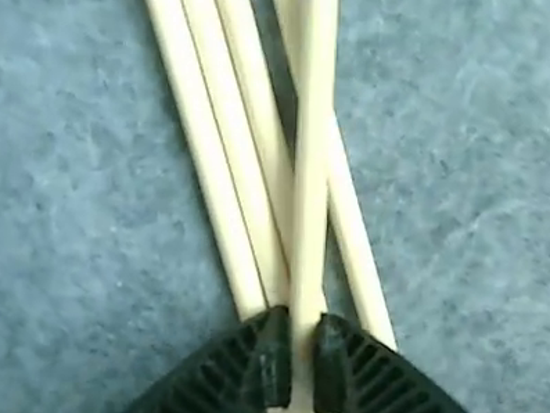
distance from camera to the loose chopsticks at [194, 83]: 11.1 centimetres
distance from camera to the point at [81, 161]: 12.0 centimetres
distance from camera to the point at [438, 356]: 12.7 centimetres
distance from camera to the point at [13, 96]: 11.8 centimetres
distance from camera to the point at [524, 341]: 12.5 centimetres
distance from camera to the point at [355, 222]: 11.8 centimetres
